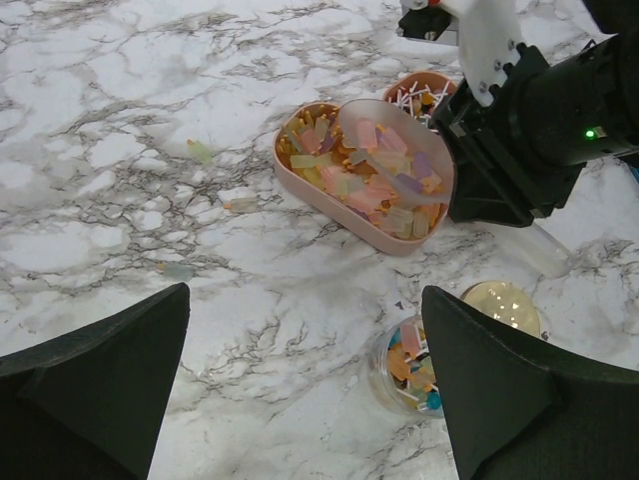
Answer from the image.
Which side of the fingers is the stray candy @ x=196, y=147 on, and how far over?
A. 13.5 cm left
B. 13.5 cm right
A.
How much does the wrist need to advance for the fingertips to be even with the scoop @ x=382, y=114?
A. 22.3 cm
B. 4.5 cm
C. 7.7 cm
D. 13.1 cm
A.
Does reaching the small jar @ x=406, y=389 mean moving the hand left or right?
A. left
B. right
B.
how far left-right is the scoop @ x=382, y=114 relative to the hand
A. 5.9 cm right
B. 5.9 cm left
A.
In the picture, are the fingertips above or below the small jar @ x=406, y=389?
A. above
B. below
A.
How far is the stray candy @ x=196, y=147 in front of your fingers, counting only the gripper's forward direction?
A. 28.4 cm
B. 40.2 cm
A.
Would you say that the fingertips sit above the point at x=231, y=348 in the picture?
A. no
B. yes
B.
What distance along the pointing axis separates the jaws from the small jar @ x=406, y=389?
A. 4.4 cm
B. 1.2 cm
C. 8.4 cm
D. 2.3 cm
A.
